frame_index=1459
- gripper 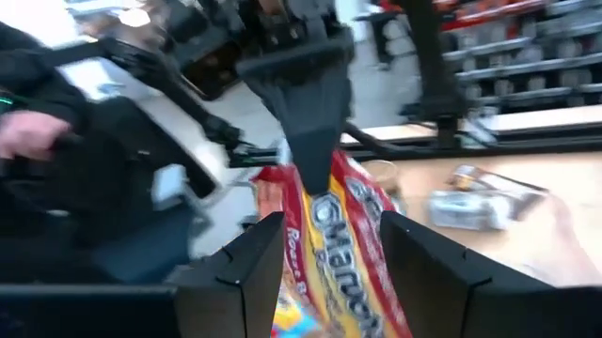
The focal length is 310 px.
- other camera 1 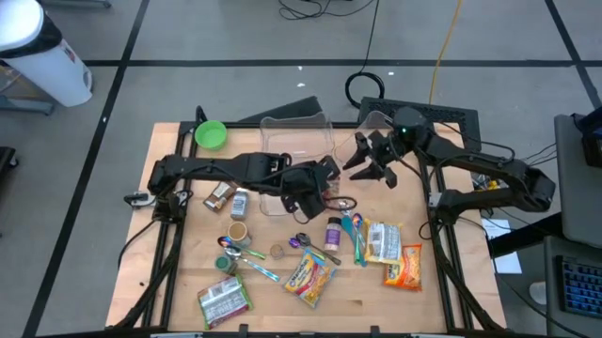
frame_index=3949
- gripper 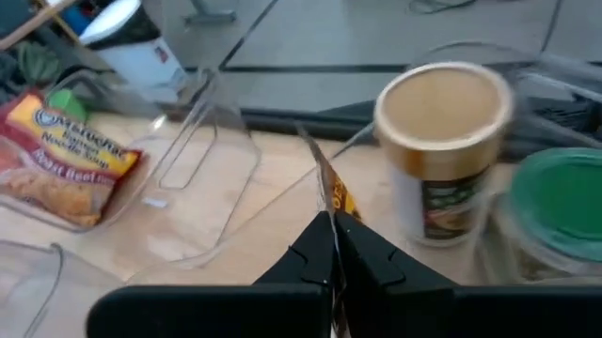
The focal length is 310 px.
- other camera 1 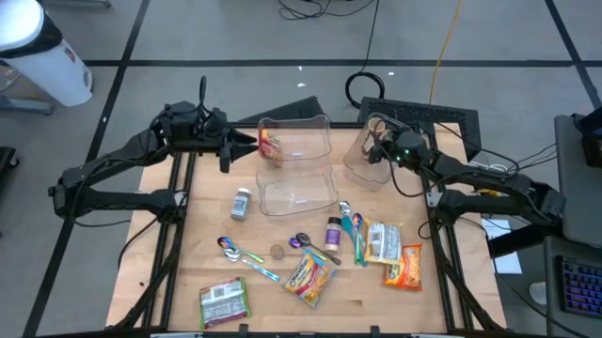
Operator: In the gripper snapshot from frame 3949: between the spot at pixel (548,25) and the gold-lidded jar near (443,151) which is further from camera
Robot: The spot at pixel (548,25)
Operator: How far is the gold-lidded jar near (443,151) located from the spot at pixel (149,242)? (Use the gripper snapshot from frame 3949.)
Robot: 29.7 centimetres
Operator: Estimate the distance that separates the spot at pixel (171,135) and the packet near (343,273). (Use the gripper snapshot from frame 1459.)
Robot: 139.3 centimetres
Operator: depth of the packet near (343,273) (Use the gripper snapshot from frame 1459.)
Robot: 15.5 centimetres
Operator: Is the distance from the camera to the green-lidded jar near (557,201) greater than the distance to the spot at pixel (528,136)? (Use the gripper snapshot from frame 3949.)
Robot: No
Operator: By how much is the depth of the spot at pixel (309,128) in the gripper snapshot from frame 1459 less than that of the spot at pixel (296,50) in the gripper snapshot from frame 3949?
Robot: 187.3 centimetres
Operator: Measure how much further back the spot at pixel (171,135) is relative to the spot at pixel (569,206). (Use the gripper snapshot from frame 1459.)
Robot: 94.5 centimetres
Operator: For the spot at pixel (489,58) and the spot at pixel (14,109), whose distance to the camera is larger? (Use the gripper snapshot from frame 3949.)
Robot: The spot at pixel (489,58)
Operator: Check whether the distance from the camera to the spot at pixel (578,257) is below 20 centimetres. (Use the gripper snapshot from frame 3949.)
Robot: Yes
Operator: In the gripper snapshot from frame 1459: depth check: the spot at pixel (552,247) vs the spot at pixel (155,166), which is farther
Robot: The spot at pixel (155,166)
